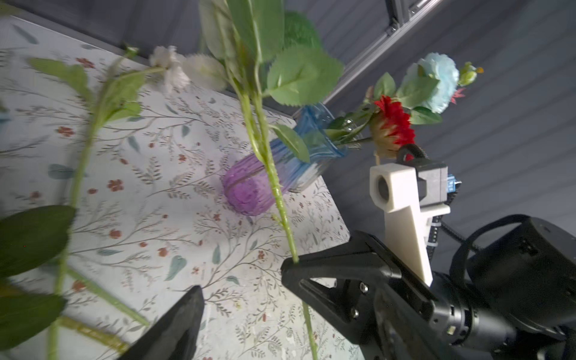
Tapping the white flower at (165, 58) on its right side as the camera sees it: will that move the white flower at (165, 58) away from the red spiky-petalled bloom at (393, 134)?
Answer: yes
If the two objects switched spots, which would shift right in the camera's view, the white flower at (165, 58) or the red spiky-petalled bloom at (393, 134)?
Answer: the white flower
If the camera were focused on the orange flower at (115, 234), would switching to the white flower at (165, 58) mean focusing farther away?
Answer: yes
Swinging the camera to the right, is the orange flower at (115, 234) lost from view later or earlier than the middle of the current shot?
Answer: earlier
